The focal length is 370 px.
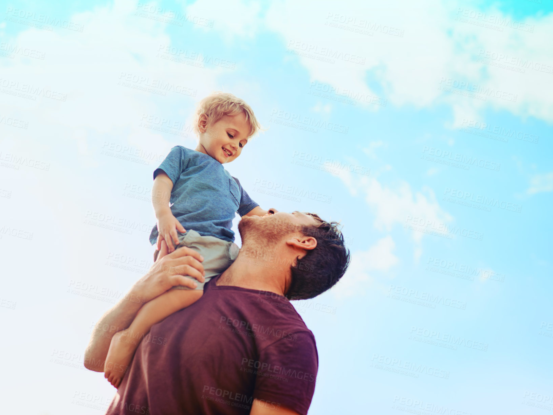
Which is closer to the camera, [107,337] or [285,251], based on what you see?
[107,337]

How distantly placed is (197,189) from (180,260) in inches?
27.8

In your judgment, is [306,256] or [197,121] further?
[197,121]

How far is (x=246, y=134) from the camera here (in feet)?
11.8

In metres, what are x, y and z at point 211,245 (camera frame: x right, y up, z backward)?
(-0.50, -0.29, -2.88)

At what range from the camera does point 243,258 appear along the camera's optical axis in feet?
9.52

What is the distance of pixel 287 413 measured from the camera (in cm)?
211

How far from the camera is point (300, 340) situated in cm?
242

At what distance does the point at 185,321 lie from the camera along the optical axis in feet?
8.15

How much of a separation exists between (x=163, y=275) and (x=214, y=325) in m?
0.49

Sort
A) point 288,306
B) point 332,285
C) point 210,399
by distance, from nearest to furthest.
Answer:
point 210,399 < point 288,306 < point 332,285

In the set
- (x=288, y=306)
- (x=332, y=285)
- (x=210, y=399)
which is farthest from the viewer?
(x=332, y=285)

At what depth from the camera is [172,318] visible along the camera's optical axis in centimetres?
252

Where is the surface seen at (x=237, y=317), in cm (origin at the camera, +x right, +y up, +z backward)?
(-26, -73, -250)

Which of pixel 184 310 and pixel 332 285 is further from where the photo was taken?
pixel 332 285

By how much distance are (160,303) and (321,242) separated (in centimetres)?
141

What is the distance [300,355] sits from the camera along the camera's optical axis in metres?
2.32

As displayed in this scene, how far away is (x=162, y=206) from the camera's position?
2.87 m

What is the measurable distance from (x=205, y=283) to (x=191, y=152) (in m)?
1.23

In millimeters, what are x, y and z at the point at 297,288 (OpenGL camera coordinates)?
(170, -668, -3078)

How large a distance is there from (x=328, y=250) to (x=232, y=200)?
3.13 ft

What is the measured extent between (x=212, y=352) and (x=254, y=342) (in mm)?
275

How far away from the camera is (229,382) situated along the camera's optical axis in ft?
7.47
